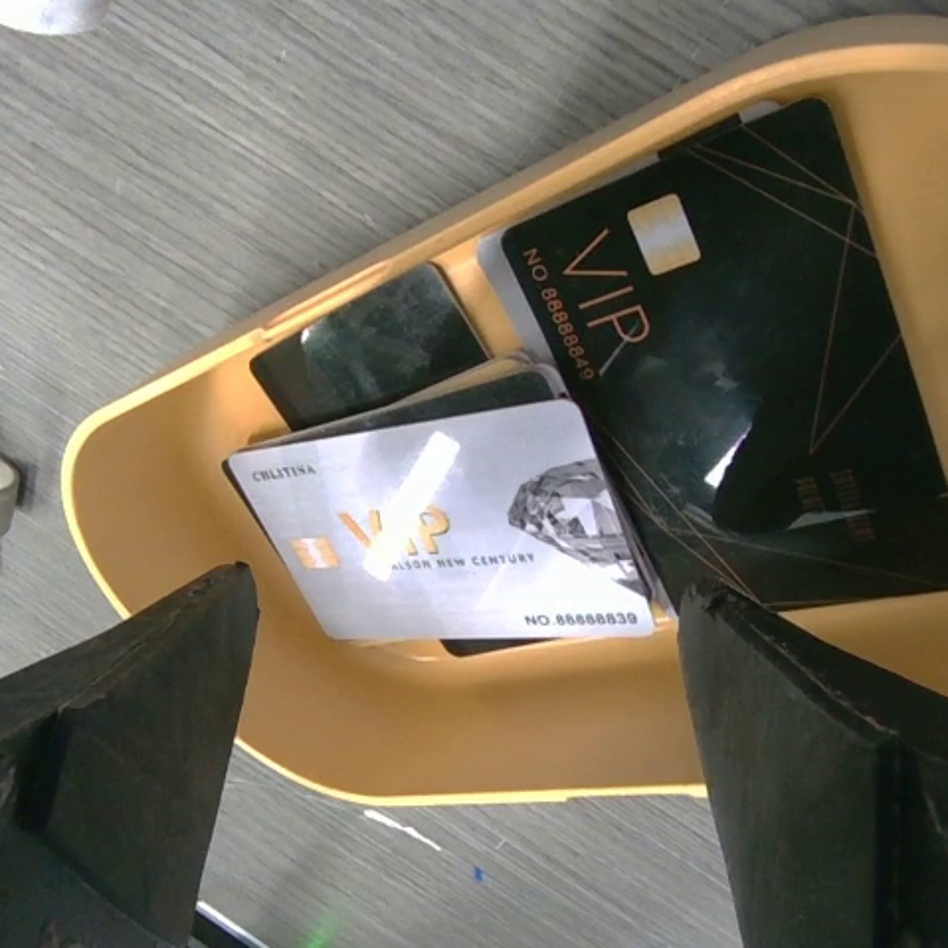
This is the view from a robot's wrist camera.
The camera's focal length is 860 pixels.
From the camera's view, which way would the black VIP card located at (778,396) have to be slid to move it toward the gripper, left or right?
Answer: Left.
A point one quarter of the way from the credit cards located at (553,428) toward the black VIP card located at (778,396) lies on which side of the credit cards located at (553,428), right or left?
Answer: Right.
